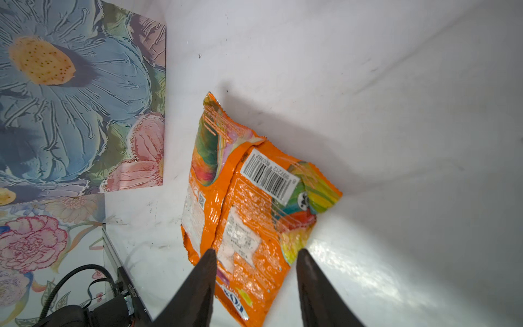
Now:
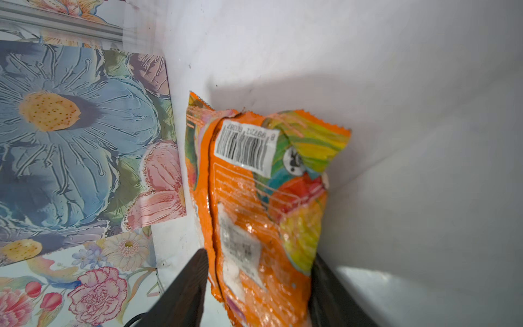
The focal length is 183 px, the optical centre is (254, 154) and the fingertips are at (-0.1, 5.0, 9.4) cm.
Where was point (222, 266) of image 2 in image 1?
[218, 247]
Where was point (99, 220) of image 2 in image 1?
[79, 179]
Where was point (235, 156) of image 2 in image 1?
[260, 182]
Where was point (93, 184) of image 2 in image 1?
[81, 145]
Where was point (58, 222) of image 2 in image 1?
[39, 176]
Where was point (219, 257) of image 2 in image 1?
[217, 240]
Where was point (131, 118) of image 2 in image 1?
[126, 85]
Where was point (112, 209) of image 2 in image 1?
[95, 171]
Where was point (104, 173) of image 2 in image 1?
[93, 136]
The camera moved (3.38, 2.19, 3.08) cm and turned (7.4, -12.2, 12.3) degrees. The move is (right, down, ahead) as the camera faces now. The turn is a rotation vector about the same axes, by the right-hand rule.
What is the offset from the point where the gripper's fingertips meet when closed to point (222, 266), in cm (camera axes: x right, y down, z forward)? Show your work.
In image 1: (218, 247)
Lens distortion: small
Without the rotation = (218, 247) rotated by (-7.4, 12.2, -12.3) degrees = (281, 280)
Shift in x = 281 − 222 = 59 px
Pixels from centre = 281 − 254 = 27 px
Depth = (focal length × move right − pixels from centre × move ahead) / shift = (183 × 3.38 − 27 × 3.08) / 59 = (618.54 − 83.16) / 59 = 535.38 / 59 = 9.1 cm
Right of the camera ≈ -1.6 cm
Down from the camera ≈ 5.2 cm
Offset = (right, down, depth) − fingertips = (-1.6, 5.2, 9.1) − (-0.1, 5.0, 9.4) = (-1.5, 0.2, -0.3) cm
Between the fingers? yes
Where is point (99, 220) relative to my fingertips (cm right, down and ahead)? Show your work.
In image 1: (79, 179)
Lens distortion: small
Without the rotation = (79, 179) rotated by (-7.4, 12.2, -12.3) degrees = (147, 227)
Shift in x = 147 − 99 = 48 px
Pixels from centre = 147 − 254 = -107 px
Depth = (focal length × move right − pixels from centre × move ahead) / shift = (183 × 3.38 − (-107) × 3.08) / 48 = (618.54 − (-329.56)) / 48 = 948.1 / 48 = 19.8 cm
Right of the camera ≈ -16.8 cm
Down from the camera ≈ 6.7 cm
Offset = (right, down, depth) − fingertips = (-16.8, 6.7, 19.8) − (-0.1, 5.0, 9.4) = (-16.7, 1.7, 10.4) cm
Between the fingers? no
